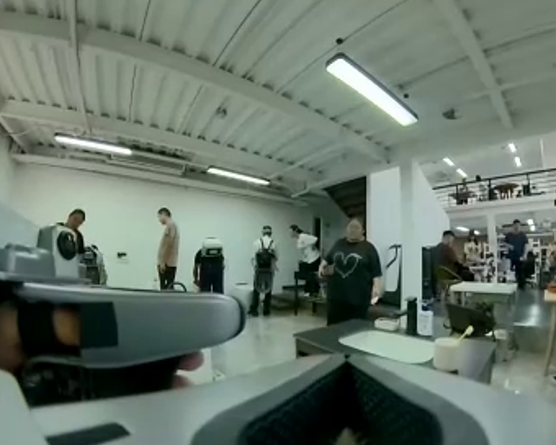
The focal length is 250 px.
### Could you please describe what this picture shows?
It shows a bright, white-walled indoor workspace with several people standing around, tables on the right, an upper level with a railing, and part of a grey device close to the camera.

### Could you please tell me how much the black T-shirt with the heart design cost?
I'm afraid the photo can't tell me what the T-shirt cost.

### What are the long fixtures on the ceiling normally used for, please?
They are normally used to light up the room.

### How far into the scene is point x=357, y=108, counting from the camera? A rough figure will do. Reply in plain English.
2.4 meters from the camera.

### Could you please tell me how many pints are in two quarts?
Four pints.

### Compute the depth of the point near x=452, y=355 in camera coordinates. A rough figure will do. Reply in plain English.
Depth: 0.5 meters.

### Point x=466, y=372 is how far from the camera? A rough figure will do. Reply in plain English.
It's 0.5 meters away.

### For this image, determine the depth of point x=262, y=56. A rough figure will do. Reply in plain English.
I'd say 1.9 meters.

